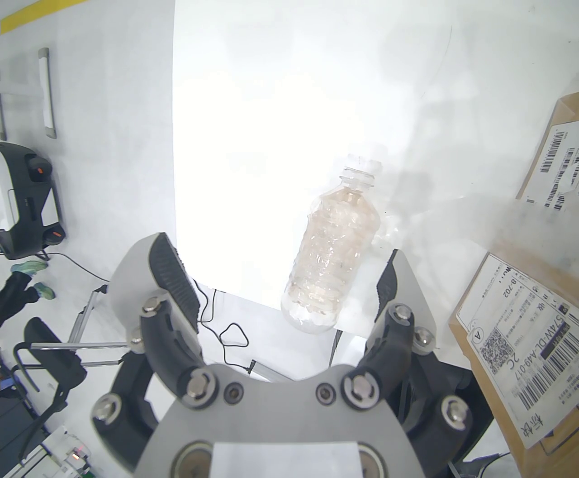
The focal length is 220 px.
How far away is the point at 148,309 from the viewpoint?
0.082 metres

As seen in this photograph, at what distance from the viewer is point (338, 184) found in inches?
9.04

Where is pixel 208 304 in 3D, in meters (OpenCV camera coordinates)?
(-0.407, 0.352, 1.190)

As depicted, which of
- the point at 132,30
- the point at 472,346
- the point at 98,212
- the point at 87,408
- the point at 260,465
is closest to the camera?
the point at 260,465

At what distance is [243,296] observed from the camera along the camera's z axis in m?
0.320

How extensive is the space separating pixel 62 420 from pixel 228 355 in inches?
159.38

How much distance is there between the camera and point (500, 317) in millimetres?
164

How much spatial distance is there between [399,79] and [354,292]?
0.728 ft

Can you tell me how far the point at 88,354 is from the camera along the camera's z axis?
1.805m

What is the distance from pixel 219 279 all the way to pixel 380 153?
0.265 metres

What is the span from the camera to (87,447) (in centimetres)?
292.1

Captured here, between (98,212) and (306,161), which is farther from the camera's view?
(98,212)

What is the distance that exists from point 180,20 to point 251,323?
3.739 ft

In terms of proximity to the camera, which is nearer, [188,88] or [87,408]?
[188,88]

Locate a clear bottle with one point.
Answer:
(332, 268)

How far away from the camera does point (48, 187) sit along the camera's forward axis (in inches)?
51.25

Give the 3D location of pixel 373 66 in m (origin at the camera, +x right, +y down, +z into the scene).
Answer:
(0.083, -0.158, 0.186)

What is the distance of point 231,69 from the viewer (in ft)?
0.733
